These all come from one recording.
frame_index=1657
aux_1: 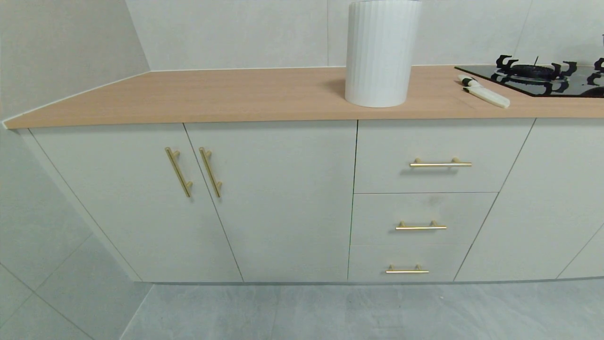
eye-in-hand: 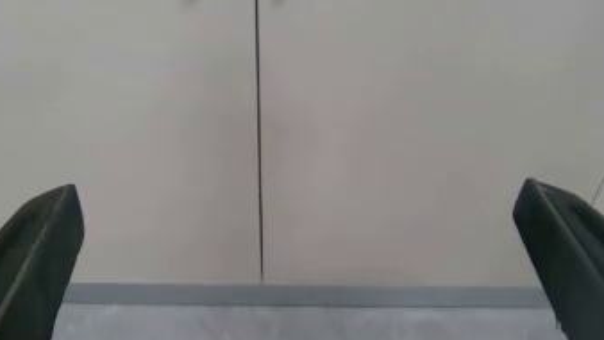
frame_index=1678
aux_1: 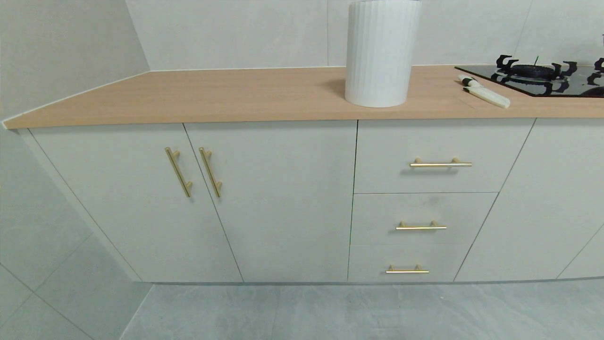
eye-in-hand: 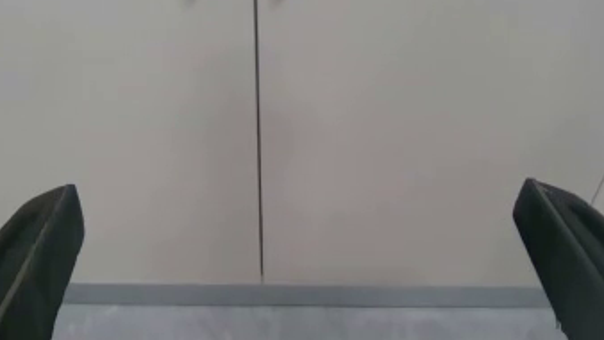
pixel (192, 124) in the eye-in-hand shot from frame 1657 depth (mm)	668
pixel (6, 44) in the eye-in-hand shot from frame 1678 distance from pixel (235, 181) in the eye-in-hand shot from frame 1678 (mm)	295
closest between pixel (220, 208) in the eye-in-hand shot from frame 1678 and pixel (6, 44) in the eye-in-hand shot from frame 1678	pixel (6, 44) in the eye-in-hand shot from frame 1678
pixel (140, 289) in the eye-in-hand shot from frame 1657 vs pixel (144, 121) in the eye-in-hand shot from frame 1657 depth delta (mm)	256
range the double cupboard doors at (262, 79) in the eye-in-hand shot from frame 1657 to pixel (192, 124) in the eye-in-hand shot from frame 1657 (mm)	98
